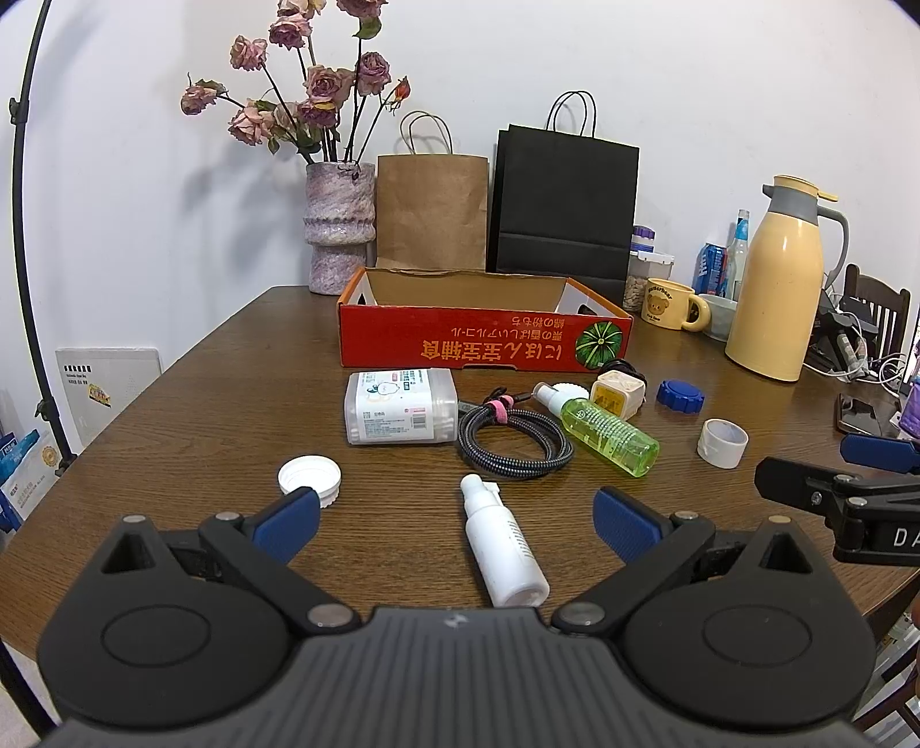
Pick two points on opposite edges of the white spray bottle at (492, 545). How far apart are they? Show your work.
Physical size ≈ 2.7 cm
Edges: (474, 555), (521, 531)
Size in pixels = √((521 − 474)² + (555 − 531)²) = 53 px
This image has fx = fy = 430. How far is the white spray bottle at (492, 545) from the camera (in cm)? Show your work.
Depth = focal length × physical size / size in pixels = 430 × 2.7 / 53 = 21.9 cm
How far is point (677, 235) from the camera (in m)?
0.84
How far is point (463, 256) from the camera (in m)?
0.76
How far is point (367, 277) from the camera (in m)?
0.62
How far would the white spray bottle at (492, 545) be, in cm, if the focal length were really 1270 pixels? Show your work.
Depth = focal length × physical size / size in pixels = 1270 × 2.7 / 53 = 64.7 cm
